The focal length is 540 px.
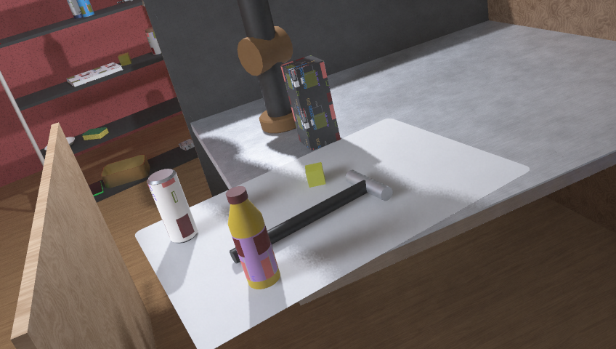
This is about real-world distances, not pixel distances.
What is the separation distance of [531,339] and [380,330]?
396 millimetres

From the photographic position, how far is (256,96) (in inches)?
64.92

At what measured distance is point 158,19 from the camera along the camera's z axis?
1469mm

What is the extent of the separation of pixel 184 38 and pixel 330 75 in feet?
1.527

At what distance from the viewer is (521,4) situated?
5.516 feet

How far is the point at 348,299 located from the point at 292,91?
2.487ft

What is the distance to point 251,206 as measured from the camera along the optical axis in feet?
2.569

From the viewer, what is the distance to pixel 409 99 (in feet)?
4.518

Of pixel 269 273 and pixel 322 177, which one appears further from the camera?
pixel 322 177

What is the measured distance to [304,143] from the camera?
1267 millimetres

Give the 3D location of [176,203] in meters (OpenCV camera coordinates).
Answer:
(-0.236, 0.051, 0.961)

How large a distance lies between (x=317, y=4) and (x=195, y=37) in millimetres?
378

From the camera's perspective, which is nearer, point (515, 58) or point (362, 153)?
point (362, 153)

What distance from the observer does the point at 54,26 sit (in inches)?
97.73

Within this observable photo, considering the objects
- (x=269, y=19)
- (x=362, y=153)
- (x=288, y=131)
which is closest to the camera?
(x=362, y=153)

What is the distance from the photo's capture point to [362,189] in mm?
989

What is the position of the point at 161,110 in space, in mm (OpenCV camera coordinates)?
(-783, -340, 2873)
